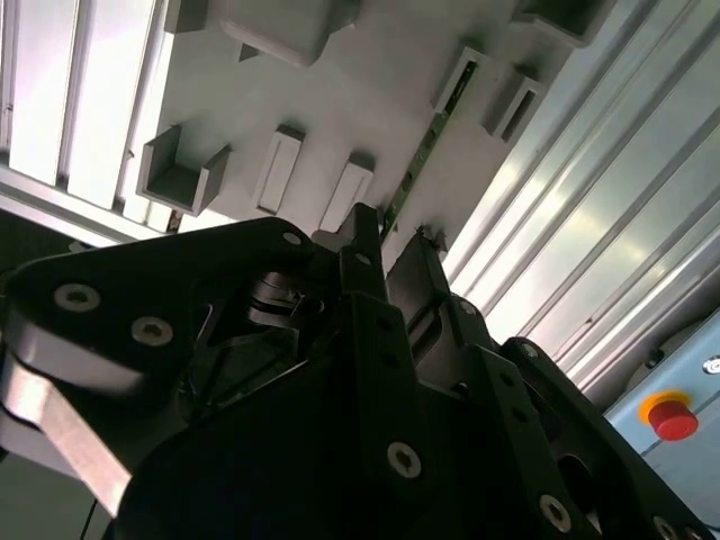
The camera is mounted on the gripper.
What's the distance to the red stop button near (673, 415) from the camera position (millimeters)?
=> It's 316 millimeters away.
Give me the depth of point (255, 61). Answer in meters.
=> I'd estimate 0.253 meters.
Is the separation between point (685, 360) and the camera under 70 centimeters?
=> yes
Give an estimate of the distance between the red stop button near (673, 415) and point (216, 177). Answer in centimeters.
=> About 35.6 centimeters apart.
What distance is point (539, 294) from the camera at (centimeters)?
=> Somewhere near 33.8 centimeters.
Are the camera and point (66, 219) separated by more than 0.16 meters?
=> yes
